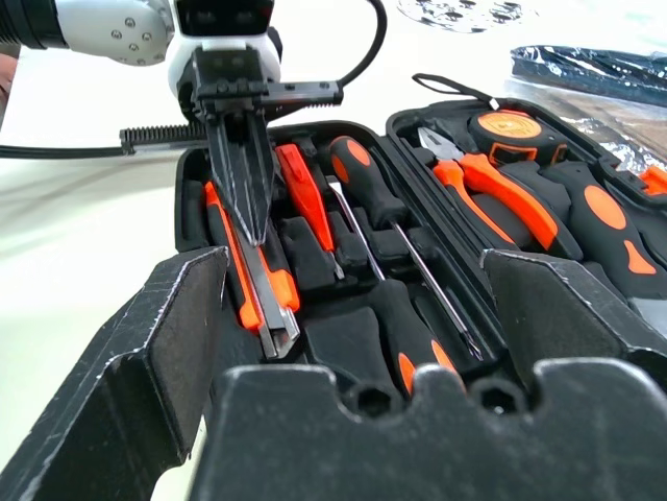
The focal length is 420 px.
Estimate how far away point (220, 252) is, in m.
0.102
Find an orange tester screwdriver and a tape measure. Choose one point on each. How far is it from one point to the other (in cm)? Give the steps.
Orange tester screwdriver: pixel (301, 192), depth ≈ 25.5 cm
Tape measure: pixel (508, 125), depth ≈ 31.2 cm
Gap across the image ≈ 16.2 cm
Depth gap = 31.2 - 25.5 = 5.7 cm
Total distance = √(gap across the image² + depth gap²) = √(16.2² + 5.7²) = 17.2 cm
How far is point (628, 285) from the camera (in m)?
0.215
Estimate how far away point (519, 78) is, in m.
0.422
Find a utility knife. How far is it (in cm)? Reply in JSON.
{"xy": [262, 297], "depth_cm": 19.9}
